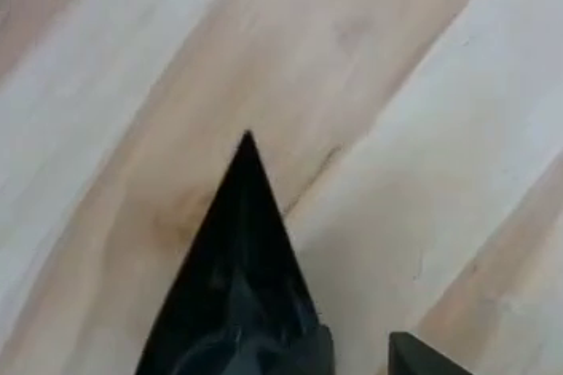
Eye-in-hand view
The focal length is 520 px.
How far must the end effector travel sideways and vertically to aim directly at the black teardrop plate near x=224, y=273 in meters?
=> 0.035 m to the left; 0.007 m up.
Robot, how far forward along the gripper's pointing direction is the black teardrop plate near x=224, y=273 from your fingertips in meters?
=> 0.027 m.
